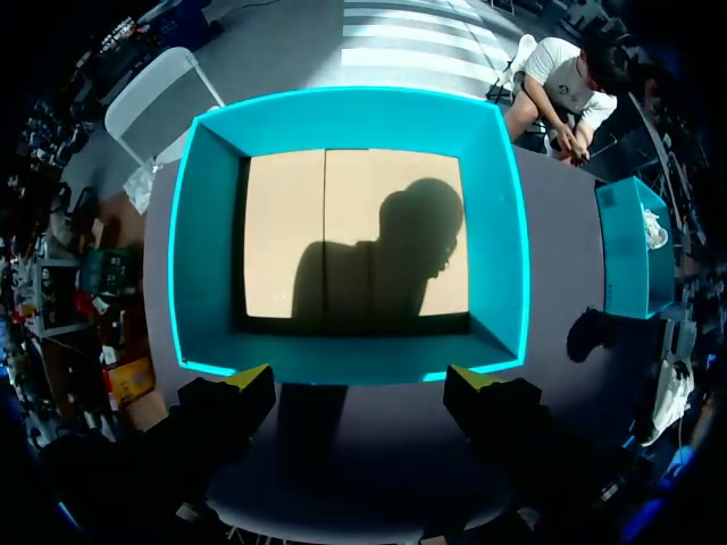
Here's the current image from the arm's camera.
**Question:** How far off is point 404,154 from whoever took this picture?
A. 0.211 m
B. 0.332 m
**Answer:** B.

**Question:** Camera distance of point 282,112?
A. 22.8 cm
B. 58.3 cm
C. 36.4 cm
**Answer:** A.

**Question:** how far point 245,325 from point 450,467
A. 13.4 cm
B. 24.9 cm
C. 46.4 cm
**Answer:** C.

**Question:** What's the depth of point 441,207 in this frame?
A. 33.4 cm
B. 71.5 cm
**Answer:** A.

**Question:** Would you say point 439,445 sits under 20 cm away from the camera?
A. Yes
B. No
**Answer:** B.

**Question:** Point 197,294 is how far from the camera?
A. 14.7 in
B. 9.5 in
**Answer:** B.

